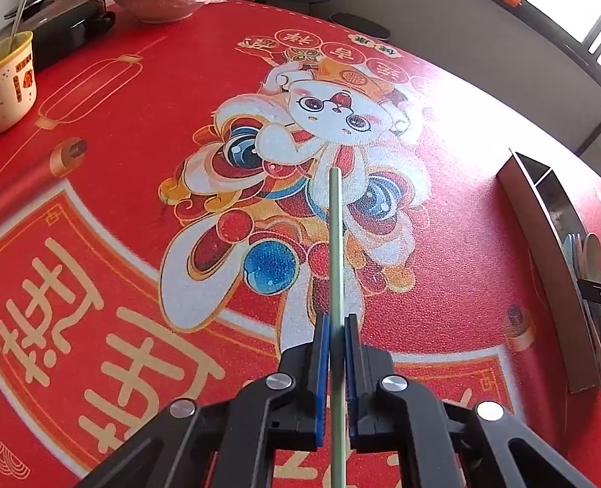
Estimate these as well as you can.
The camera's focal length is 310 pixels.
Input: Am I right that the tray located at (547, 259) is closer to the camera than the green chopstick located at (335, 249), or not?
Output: nope
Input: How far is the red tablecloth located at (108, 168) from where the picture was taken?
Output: approx. 21.0 centimeters
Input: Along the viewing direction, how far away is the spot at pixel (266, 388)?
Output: approx. 7.7 centimeters
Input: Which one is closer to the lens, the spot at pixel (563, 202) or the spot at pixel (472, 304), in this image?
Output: the spot at pixel (472, 304)
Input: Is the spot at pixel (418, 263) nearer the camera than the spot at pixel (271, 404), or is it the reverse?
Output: the spot at pixel (271, 404)
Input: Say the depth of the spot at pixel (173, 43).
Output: approx. 33.3 centimeters
